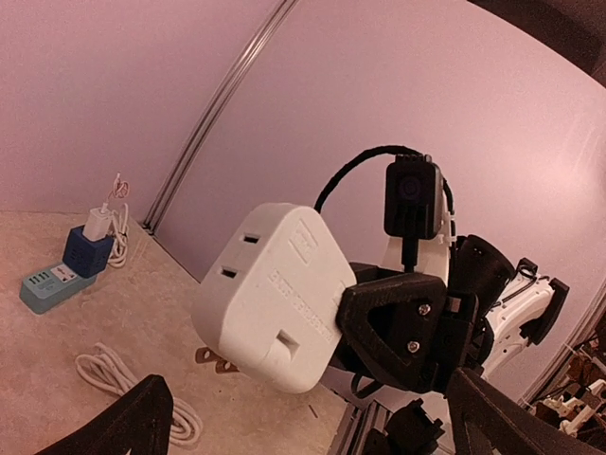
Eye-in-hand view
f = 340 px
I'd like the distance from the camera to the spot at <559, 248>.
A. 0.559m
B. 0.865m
A
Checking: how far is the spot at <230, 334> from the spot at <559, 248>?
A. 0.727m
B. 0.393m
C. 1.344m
A
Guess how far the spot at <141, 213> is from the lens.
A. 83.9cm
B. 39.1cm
A
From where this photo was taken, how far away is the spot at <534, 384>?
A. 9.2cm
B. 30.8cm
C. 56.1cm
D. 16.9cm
C
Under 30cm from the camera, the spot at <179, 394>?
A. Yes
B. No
B
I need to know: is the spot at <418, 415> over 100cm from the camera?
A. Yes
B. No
B
